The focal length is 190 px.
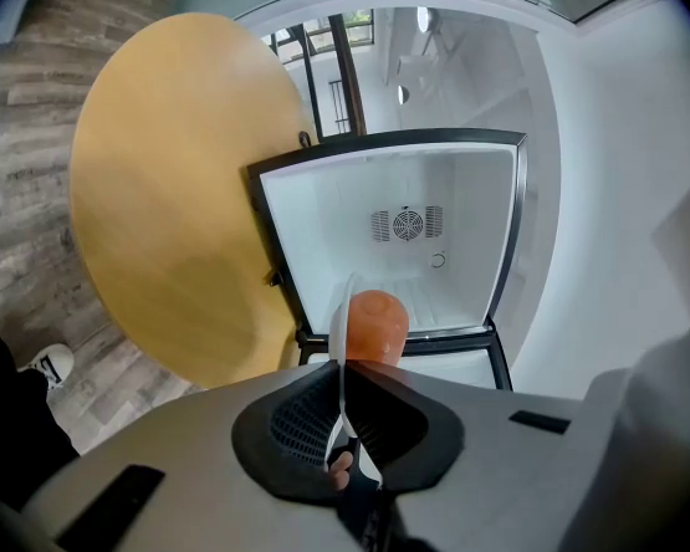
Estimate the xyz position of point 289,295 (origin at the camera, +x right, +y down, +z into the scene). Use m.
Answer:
(-0.120, 0.042, 0.393)

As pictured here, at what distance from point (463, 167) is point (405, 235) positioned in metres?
0.226

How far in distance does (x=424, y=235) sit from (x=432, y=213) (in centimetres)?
6.5

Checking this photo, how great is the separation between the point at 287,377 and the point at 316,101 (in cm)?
115.0

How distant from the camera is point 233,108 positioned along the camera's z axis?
23.1 cm

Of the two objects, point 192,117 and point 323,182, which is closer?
point 192,117

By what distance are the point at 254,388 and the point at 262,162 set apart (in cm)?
30.2

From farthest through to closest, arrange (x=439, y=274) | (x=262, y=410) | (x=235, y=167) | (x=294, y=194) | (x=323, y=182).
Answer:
(x=439, y=274) → (x=323, y=182) → (x=294, y=194) → (x=235, y=167) → (x=262, y=410)

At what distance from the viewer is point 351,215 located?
0.491 metres

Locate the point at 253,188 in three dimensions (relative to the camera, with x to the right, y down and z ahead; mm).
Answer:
(-154, -146, 276)

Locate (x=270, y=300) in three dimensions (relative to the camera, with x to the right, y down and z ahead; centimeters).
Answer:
(-14.9, 4.9, 35.8)

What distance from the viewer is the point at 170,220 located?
0.533ft

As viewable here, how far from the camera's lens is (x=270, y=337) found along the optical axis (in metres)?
0.349

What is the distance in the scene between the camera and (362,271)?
0.582 metres

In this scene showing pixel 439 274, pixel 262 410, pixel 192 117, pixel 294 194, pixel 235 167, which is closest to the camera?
pixel 262 410

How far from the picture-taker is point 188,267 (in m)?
0.188

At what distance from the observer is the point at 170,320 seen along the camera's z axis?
161mm

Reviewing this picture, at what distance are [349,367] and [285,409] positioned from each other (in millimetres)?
45

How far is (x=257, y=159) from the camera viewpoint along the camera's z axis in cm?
32.3

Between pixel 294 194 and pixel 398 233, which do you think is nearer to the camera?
pixel 294 194

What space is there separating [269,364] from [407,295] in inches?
15.12

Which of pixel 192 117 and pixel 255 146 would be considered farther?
pixel 255 146

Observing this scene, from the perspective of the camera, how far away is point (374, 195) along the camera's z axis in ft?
1.488
